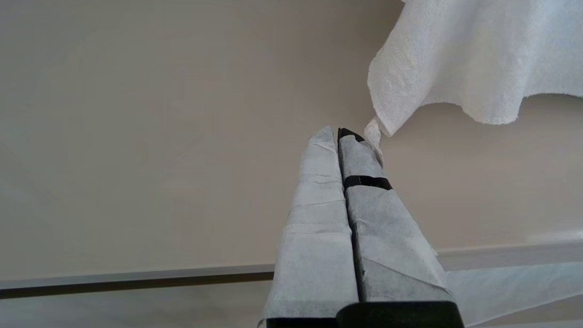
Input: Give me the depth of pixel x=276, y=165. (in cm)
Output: roughly 26.3 cm
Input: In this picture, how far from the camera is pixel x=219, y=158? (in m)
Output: roughly 0.270 m
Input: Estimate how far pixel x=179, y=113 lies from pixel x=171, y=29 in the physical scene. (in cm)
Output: roughly 12.0 cm
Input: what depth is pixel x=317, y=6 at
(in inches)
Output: roughly 14.7 in
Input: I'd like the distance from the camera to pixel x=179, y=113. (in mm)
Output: roughly 299 mm
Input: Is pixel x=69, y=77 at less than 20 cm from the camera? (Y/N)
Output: N
